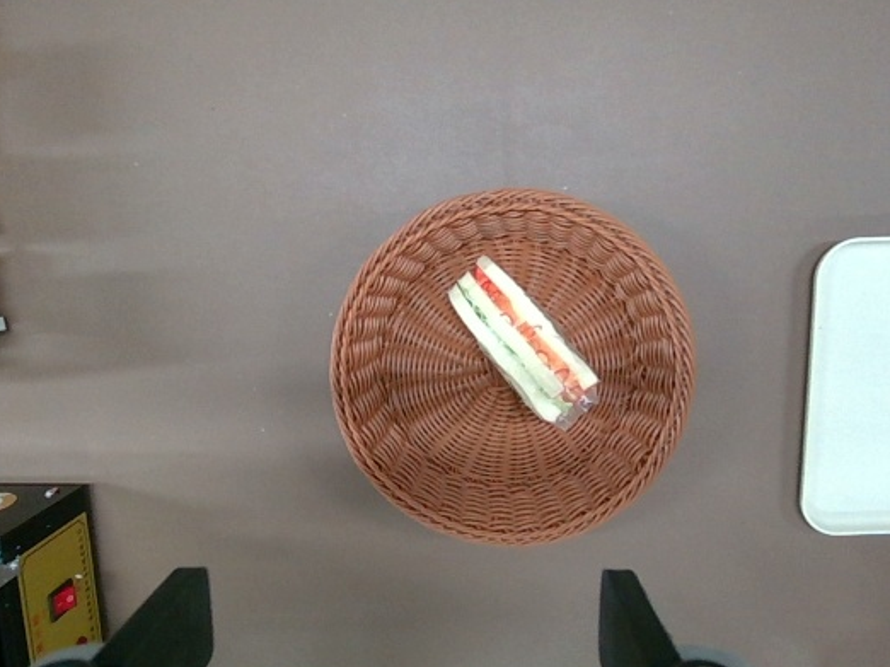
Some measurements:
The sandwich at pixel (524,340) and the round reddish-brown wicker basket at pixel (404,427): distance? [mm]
158 mm.
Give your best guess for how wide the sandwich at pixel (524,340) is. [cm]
5.0 cm.
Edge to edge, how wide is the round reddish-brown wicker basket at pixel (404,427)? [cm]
29.1 cm.
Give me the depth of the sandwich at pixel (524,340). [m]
0.487 m.
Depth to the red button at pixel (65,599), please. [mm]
574 mm.
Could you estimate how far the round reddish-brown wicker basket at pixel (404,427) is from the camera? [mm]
589 mm.
